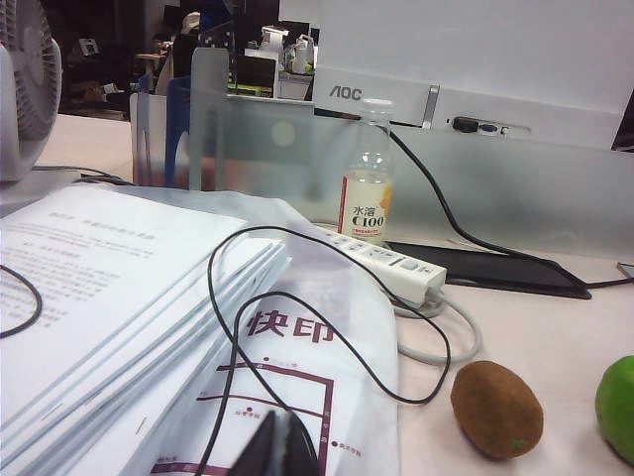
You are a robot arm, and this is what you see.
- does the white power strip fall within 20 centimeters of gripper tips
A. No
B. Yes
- A
